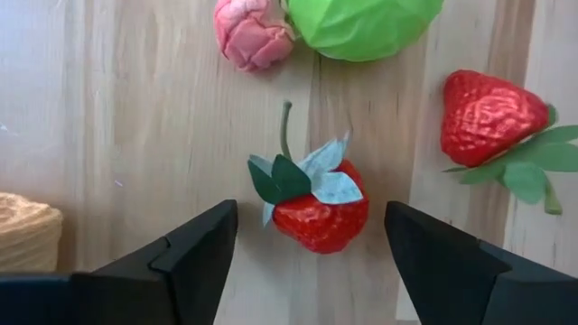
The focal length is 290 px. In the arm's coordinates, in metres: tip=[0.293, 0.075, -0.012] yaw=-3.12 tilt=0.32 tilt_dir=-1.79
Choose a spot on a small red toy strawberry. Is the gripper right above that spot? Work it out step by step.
Small red toy strawberry: at (321, 209)
Going straight down, the gripper lands at: (318, 216)
Error right in the picture ≈ -0.003 m
Error up in the picture ≈ 0.007 m
Picture right, in the arm's axes = (cos(yaw), sin(yaw)) = (cos(-3.12), sin(-3.12)) = (-1.000, -0.022)
Picture up, in the arm's axes = (-sin(yaw), cos(yaw)) = (0.022, -1.000)
Move = error right · picture right + error up · picture up = -0.003 · (-1.000, -0.022) + 0.007 · (0.022, -1.000) = (0.003, -0.007) m
Target = tip + move = (0.293, 0.075) + (0.003, -0.007) = (0.296, 0.068) m
Distance to move = √(0.003² + (-0.007)²) = 0.008 m
Lined up (within 0.02 m)? 0.008 < 0.02, so yes
